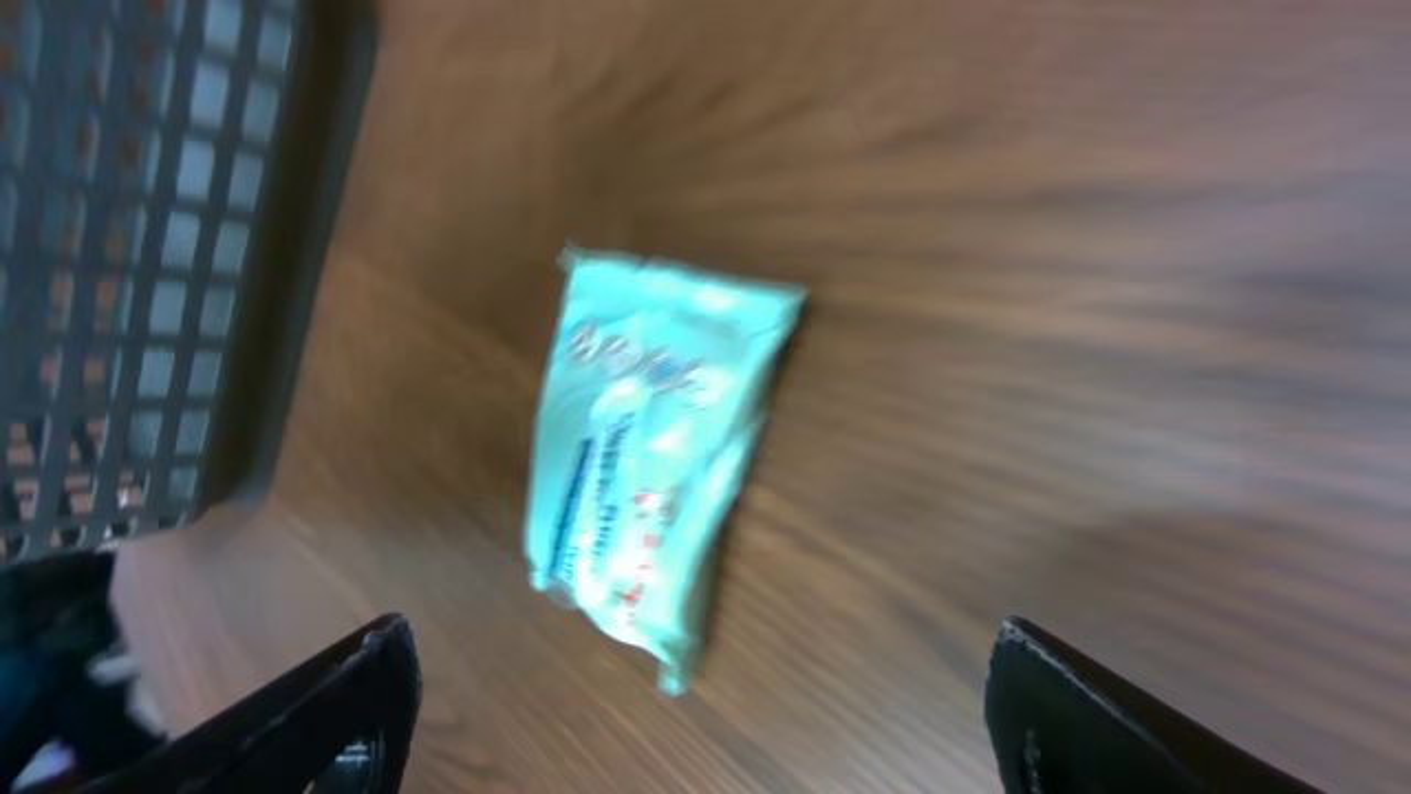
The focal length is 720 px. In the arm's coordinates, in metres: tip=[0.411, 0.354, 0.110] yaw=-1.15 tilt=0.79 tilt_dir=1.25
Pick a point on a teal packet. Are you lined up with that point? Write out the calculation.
Teal packet: pixel (673, 331)
Going straight down, the gripper lands at: (959, 556)
Error right in the picture ≈ -0.078 m
Error up in the picture ≈ 0.062 m
Picture right, in the arm's axes = (cos(yaw), sin(yaw)) = (cos(-1.15), sin(-1.15)) = (0.408, -0.913)
Picture up, in the arm's axes = (-sin(yaw), cos(yaw)) = (0.913, 0.408)
Move = error right × picture right + error up × picture up = -0.078 × (0.408, -0.913) + 0.062 × (0.913, 0.408) = (0.025, 0.097) m
New position = tip + move = (0.411, 0.354) + (0.025, 0.097) = (0.436, 0.451) m
Length of the move = √(0.025² + 0.097²) = 0.100 m
Lined up (within 0.02 m)? 0.100 ≥ 0.02, so no
